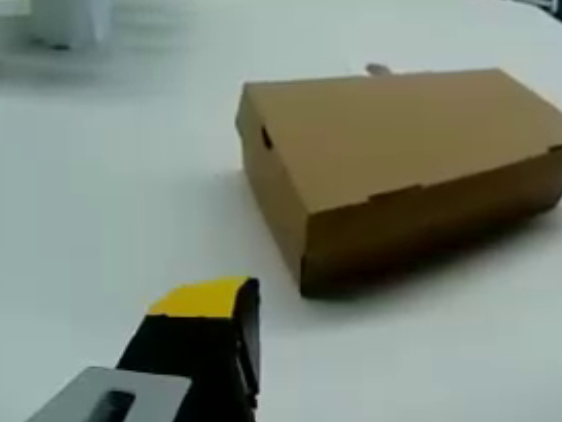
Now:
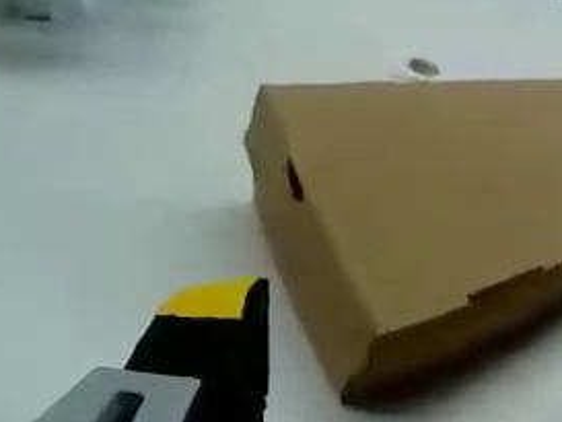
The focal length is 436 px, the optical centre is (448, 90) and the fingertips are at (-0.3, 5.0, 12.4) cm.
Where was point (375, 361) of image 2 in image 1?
[316, 239]
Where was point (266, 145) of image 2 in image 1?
[249, 123]
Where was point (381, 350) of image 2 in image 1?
[319, 229]
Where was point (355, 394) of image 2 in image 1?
[312, 281]
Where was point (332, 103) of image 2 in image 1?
[298, 91]
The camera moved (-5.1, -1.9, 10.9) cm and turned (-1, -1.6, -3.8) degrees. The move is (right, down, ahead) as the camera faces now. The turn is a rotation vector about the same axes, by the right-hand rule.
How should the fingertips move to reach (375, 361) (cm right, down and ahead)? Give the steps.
Match in image 1: (316, 239)
Lens distortion: too large to triangulate
Depth by eye ~ 14.1 cm
Right of the camera ~ -2.8 cm
Down from the camera ~ 10.3 cm
Offset = (right, down, depth) - fingertips = (-2.8, 10.3, 14.1) - (-0.3, 5.0, 12.4) = (-2.5, 5.3, 1.7) cm
Between the fingers? no
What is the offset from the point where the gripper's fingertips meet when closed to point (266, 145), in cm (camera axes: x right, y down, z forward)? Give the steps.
Match in image 1: (249, 123)
Lens distortion: significant, but it mostly cancels in the depth
With the camera's turn undone = (249, 123) rotated by (1, 1.6, 3.8) degrees = (262, 102)
Disparity in y = 102 - 145 = -43 px
Pixels from centre = 102 - 90 = 12 px
Depth = (focal length * move down - pixels from centre * move ahead) / disparity = (436 * (-1.9) - 12 * 10.9) / (-43) = (-828.4 - 130.8) / (-43) = -959.2 / (-43) = 22.3 cm
Right of the camera ~ -10.0 cm
Down from the camera ~ 3.0 cm
Offset = (right, down, depth) - fingertips = (-10.0, 3.0, 22.3) - (-0.3, 5.0, 12.4) = (-9.7, -2.0, 9.9) cm
Between the fingers? no
